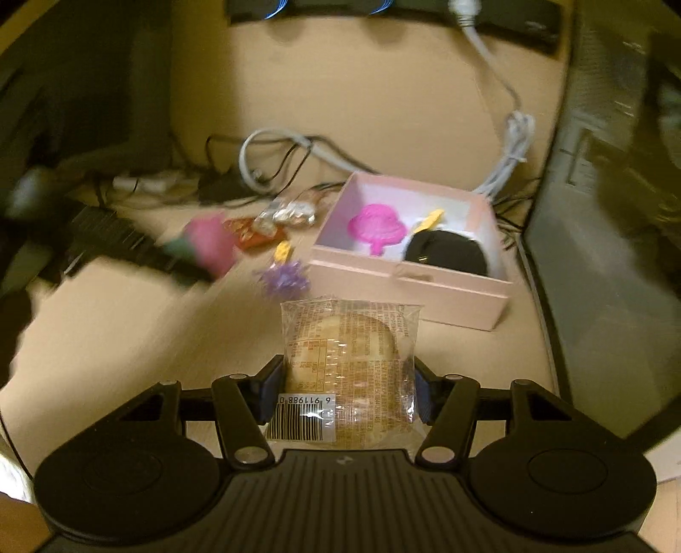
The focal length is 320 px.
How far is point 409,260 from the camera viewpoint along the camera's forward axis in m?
0.294

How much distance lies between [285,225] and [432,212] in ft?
0.676

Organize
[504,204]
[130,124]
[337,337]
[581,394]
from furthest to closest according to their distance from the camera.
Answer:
[504,204]
[130,124]
[581,394]
[337,337]

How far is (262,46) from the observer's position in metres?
0.376

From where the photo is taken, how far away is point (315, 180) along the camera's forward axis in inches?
20.01

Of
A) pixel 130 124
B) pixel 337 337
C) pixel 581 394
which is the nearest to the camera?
pixel 337 337

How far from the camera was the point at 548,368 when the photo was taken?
267 mm

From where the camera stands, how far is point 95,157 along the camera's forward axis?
0.362m

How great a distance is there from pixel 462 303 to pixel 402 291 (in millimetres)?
60

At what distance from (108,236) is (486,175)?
49.2cm

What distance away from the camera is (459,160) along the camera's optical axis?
0.447 m

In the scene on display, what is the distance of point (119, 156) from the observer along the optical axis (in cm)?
35.3

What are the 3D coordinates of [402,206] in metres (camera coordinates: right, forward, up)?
(0.074, 0.448, 0.112)

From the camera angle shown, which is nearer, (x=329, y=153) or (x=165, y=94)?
(x=165, y=94)

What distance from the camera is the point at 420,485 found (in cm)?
4.8

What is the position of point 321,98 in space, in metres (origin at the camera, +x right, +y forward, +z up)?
(-0.045, 0.424, 0.283)

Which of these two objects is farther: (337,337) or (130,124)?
(130,124)

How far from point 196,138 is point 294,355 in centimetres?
53.1

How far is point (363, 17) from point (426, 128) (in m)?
0.196

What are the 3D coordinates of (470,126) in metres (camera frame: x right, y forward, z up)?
(0.177, 0.411, 0.236)

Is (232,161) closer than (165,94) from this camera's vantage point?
No

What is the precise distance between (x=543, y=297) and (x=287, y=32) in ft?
1.646

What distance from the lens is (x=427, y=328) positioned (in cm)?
30.9
